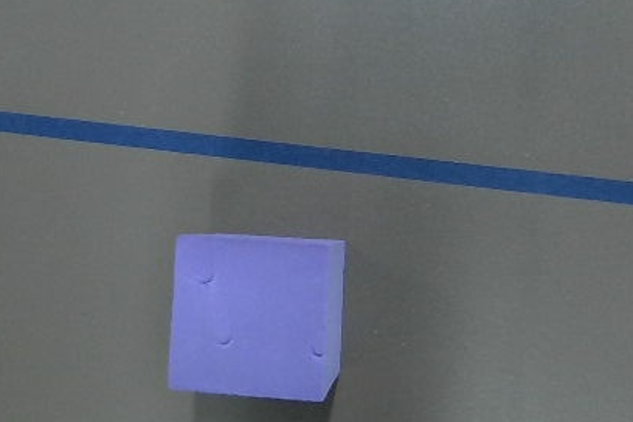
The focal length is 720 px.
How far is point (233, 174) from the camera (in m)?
0.342
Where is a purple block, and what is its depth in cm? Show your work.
Pixel: (256, 300)
Endpoints: (252, 394), (261, 236)
Size in pixels = sqrt((261 - 252)^2 + (394 - 236)^2) = 158 px
Physical size: about 6.1 cm
Distance from the camera = focal length * physical size / size in pixels = 720 * 6.1 / 158 = 27.8 cm
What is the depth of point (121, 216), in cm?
34.8
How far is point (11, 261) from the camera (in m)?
0.355
